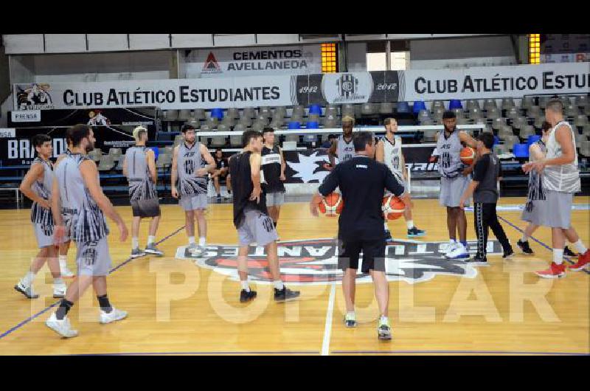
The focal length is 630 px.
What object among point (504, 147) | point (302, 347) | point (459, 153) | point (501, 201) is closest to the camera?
point (302, 347)

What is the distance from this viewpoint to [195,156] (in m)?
9.39

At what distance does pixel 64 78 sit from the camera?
25.4 metres

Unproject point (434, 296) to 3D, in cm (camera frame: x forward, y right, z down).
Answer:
(664, 147, 106)

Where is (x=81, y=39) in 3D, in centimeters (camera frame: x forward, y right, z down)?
(2403, -811, -593)

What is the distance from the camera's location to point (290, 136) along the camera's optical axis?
2020 cm

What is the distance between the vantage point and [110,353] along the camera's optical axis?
5043 mm

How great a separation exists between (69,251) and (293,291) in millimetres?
4852

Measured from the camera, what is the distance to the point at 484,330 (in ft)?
17.7

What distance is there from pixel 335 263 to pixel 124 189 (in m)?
12.7

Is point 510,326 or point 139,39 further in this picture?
point 139,39

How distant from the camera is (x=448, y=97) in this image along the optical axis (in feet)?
71.2

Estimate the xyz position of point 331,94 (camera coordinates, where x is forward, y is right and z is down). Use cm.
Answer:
(2184, 126, -350)

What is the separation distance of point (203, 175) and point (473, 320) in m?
4.80

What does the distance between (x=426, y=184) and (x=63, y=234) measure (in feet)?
46.7

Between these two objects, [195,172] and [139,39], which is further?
[139,39]

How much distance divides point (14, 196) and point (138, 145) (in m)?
14.2

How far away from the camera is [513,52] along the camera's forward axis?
23.4 meters

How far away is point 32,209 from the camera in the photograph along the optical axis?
6992 millimetres

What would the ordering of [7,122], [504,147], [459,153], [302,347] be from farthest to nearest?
[7,122] > [504,147] > [459,153] > [302,347]

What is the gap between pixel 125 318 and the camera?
614 centimetres

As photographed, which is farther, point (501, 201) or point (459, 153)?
point (501, 201)

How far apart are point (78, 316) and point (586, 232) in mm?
7986
